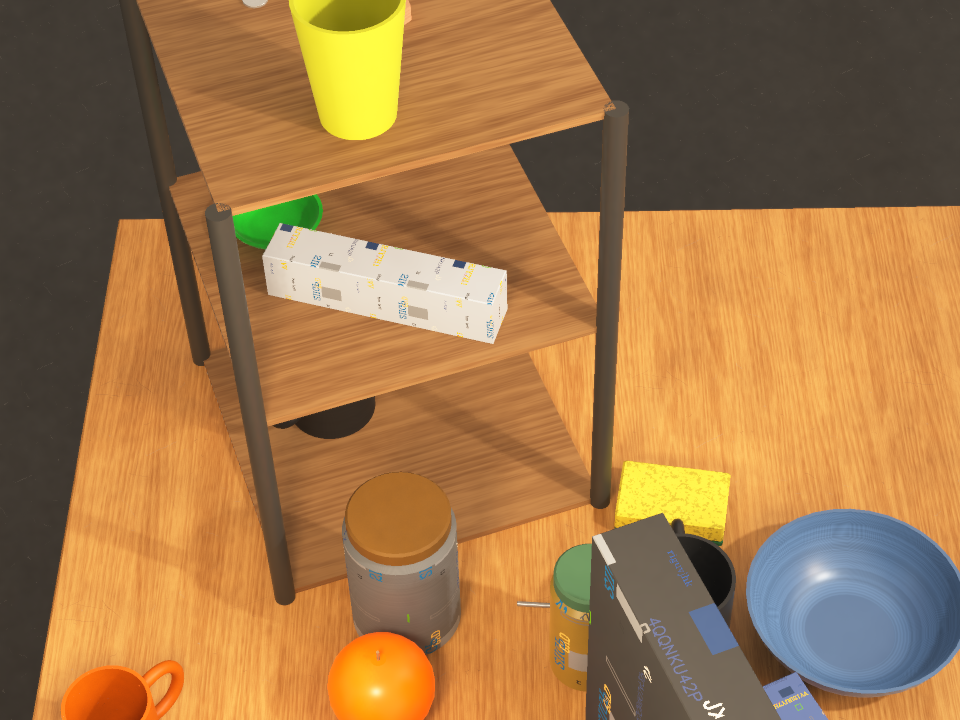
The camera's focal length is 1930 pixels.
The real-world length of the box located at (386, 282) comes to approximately 0.2 metres.
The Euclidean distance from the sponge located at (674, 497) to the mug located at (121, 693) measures 0.5 metres.
